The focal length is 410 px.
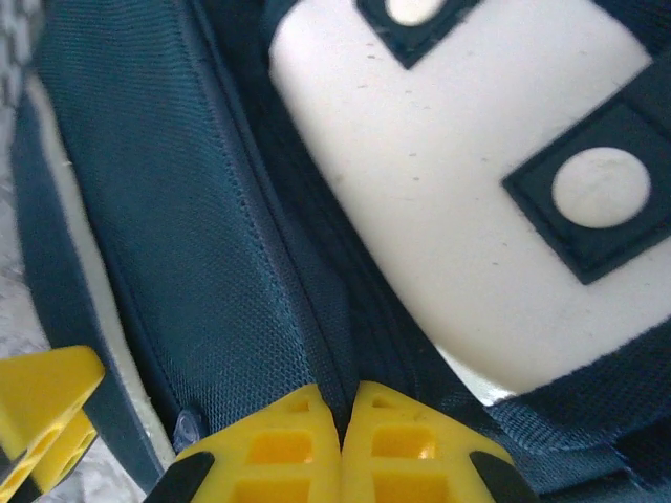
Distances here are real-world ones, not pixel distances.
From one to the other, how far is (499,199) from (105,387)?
16.6 cm

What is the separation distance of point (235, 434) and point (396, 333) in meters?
0.048

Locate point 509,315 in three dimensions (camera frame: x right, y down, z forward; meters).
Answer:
(0.037, 0.014, 0.089)

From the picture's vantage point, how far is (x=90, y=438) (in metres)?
0.191

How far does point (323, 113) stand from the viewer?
10.9 centimetres

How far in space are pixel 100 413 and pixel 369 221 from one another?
15.0 cm

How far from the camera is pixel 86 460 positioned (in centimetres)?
56.5

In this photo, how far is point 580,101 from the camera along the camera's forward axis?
7.9 cm

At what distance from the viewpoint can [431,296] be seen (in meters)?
0.098

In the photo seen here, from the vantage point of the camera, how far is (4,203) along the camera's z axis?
21.48 inches

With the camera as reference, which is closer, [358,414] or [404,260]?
[358,414]

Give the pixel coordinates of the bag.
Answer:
[199, 241]

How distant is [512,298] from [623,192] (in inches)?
1.15

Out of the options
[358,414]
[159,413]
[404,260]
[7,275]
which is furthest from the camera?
[7,275]

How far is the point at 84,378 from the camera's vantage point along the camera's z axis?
15.2cm

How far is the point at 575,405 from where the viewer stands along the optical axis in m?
0.081

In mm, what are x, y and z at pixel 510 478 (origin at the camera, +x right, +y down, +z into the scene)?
(24, 31, 56)
